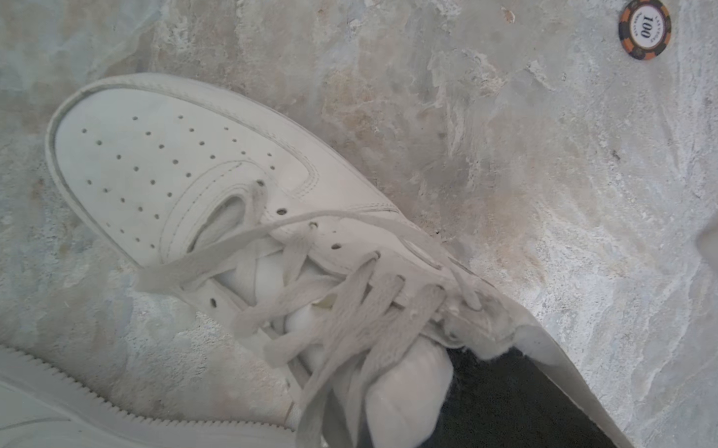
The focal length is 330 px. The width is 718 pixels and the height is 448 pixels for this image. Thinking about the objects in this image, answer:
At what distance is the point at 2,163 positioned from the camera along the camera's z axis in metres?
0.192

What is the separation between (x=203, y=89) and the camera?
0.585ft

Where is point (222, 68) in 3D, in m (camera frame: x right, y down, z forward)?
(-0.076, -0.082, 0.199)

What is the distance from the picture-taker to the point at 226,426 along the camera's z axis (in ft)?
0.659

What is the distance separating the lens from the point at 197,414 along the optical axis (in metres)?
0.203

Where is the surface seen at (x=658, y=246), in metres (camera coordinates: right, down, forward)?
(0.223, 0.016, 0.226)

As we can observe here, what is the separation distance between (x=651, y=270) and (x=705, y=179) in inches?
3.03

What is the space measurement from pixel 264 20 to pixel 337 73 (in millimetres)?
48

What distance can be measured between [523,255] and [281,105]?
0.181 metres

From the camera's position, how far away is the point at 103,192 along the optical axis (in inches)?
7.13

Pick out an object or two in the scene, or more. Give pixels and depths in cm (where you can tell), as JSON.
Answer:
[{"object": "insole", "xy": [516, 428]}, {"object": "poker chip", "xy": [644, 27], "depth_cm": 21.9}]

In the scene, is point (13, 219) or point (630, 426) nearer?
point (13, 219)

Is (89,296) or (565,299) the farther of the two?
(565,299)

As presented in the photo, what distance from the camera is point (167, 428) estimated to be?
0.641ft

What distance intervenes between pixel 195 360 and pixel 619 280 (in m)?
0.290

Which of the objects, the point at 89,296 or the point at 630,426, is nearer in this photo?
the point at 89,296

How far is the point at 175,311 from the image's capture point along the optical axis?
0.201m

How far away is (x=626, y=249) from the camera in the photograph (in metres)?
0.224
